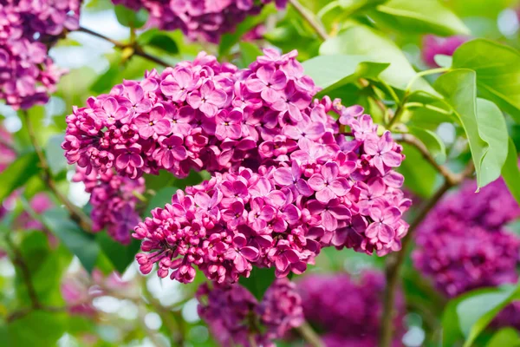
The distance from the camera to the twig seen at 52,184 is 67 cm.
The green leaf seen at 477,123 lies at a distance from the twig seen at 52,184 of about 32 cm.
